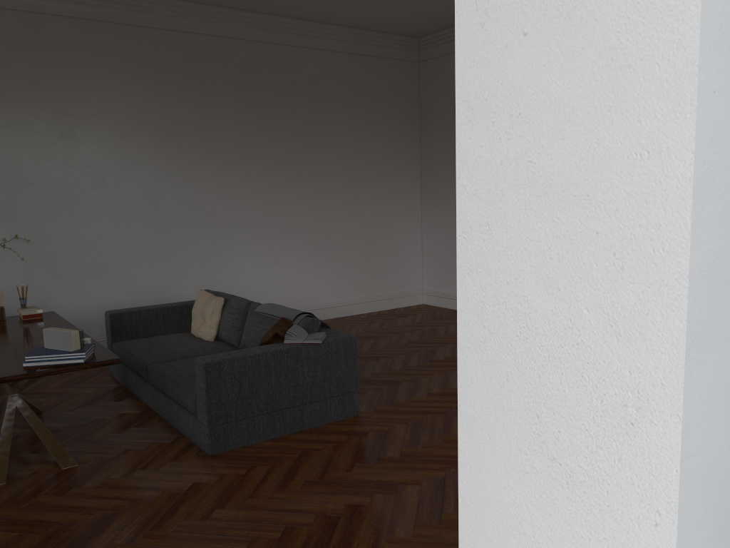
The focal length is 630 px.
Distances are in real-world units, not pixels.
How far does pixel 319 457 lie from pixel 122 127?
4.76 meters

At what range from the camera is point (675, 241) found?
1.89 feet

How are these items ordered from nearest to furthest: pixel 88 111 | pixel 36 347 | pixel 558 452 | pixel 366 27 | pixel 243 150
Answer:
pixel 558 452 → pixel 36 347 → pixel 88 111 → pixel 243 150 → pixel 366 27

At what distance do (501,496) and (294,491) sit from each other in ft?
10.2

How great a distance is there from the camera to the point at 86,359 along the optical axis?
389 centimetres

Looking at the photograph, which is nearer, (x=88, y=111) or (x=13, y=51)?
(x=13, y=51)

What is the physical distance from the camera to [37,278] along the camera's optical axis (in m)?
6.73

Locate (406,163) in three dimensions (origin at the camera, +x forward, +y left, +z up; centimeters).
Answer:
(949, -63, 186)

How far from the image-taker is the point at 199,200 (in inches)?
302

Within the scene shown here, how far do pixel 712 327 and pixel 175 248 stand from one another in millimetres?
7010

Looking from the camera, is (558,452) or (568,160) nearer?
(568,160)

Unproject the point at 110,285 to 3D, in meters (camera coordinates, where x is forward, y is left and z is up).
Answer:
(7.18, 2.89, 0.03)

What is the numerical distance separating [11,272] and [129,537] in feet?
14.4

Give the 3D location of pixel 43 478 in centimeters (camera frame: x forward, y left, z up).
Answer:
(398, 202, -120)

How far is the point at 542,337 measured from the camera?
0.71 meters

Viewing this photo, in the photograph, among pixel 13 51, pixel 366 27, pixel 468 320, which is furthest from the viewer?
pixel 366 27

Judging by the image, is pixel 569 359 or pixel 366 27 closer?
pixel 569 359

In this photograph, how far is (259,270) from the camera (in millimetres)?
8243

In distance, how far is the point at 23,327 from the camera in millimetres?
4977

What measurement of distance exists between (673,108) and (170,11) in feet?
25.3

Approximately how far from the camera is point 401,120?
30.7 ft

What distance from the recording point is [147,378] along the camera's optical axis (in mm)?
5301

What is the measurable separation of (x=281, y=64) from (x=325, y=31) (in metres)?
0.83
